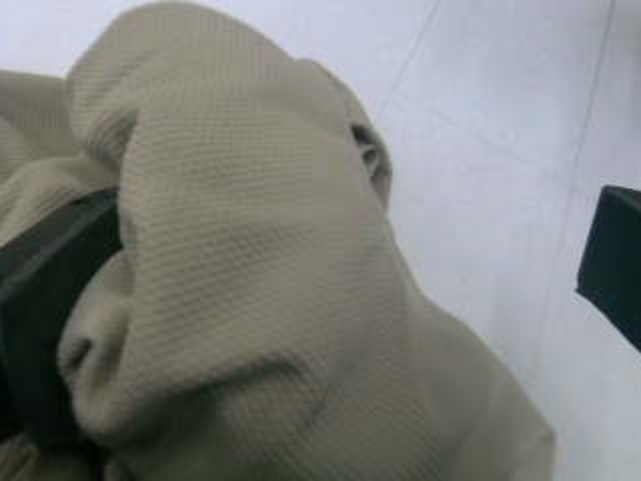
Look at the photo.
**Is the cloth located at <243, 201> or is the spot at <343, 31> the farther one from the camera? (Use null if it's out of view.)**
The spot at <343, 31>

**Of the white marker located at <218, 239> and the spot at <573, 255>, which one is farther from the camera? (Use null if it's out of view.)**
null

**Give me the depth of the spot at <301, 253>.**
About 0.060 m

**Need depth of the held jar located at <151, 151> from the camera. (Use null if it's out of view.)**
null

